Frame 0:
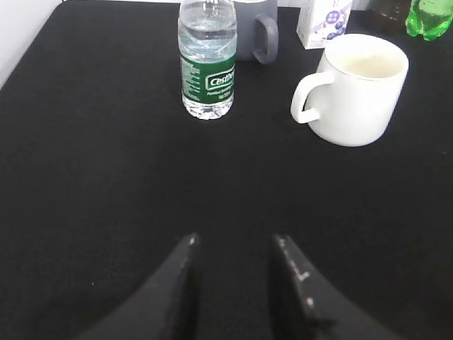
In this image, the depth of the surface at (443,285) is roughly 30.4 cm.
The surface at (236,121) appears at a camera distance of 42.5 cm.
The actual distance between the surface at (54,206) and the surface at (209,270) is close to 15.2 cm.
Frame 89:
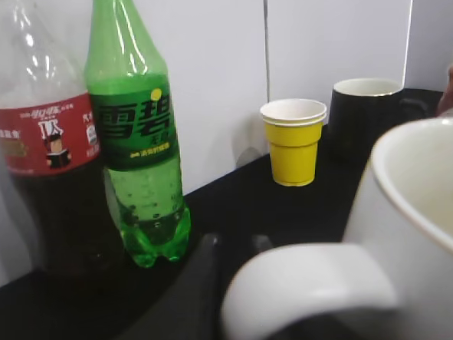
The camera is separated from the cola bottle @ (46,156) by 23.4 cm.
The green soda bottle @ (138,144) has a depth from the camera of 26.6 cm.
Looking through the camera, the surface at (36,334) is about 26.4 cm away.
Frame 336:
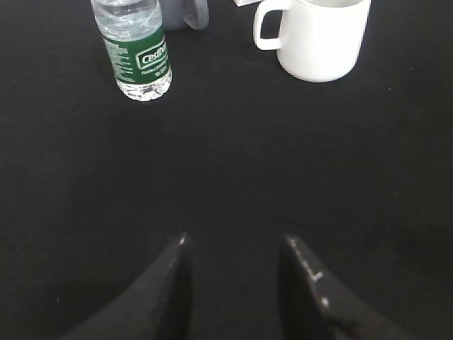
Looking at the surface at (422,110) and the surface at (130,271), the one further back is the surface at (422,110).
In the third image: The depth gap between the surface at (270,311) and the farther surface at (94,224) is 4.3 cm.
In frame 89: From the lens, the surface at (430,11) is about 68.3 cm away.
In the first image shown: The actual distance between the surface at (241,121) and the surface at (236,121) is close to 0.6 cm.
